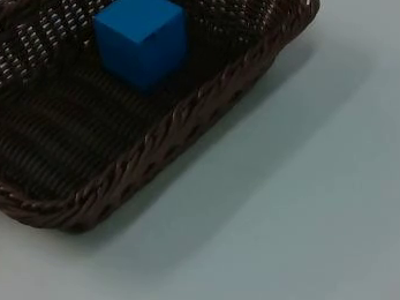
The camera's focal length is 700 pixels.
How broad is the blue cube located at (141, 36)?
7.8 cm wide.
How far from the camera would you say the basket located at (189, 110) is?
45.9 cm.
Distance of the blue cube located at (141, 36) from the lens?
I'd estimate 50.5 cm.
